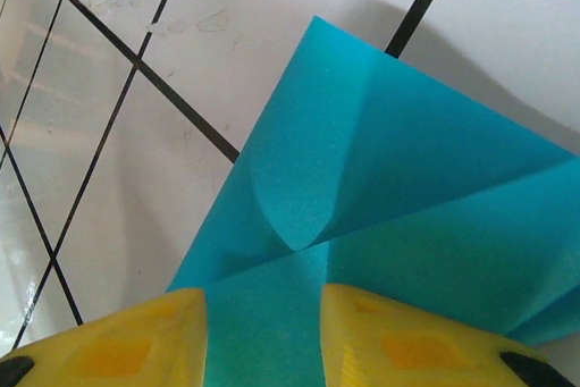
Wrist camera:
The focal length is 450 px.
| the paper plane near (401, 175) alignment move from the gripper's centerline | Right: 2.6 cm, up: 2.9 cm. |
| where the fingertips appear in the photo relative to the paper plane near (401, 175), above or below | Below. |
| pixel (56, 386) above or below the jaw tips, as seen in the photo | Below. |
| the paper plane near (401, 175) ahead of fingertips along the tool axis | 0.6 cm. |
